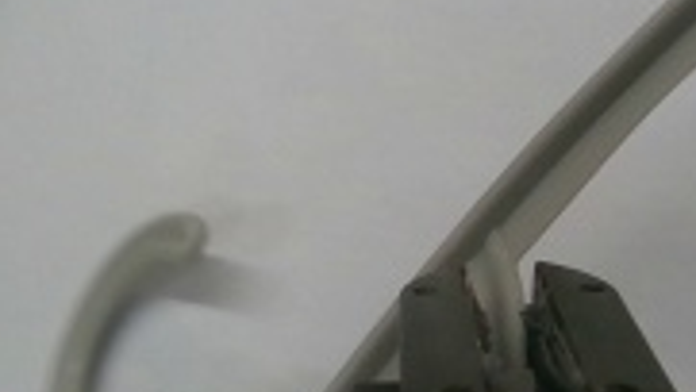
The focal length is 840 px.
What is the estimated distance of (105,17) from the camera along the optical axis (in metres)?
0.242

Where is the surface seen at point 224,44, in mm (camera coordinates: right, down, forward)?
(-30, -37, 218)

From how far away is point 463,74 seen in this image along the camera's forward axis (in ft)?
0.604

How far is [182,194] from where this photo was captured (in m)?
0.202

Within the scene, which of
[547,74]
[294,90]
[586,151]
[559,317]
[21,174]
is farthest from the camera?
[21,174]

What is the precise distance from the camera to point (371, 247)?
0.174m

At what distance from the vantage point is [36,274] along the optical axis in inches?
8.23

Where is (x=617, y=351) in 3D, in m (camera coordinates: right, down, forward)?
(0.028, 0.016, 0.082)

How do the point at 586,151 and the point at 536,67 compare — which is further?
the point at 536,67

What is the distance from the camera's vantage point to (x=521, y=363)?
0.091m

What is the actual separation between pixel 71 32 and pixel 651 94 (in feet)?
0.530

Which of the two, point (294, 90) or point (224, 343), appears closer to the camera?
point (224, 343)

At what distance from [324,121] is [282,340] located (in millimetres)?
52

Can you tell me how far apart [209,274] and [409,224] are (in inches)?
1.85

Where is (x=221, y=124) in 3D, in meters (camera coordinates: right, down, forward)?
(-0.030, -0.016, 0.207)

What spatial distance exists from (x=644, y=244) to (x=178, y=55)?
129mm

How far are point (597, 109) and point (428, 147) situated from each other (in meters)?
0.038

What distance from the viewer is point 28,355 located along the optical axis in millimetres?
199

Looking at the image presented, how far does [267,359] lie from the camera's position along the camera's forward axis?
17.2 centimetres

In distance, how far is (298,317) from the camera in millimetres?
173

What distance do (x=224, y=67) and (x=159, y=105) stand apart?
0.76 inches

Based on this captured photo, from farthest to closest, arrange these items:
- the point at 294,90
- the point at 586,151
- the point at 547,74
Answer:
the point at 294,90, the point at 547,74, the point at 586,151
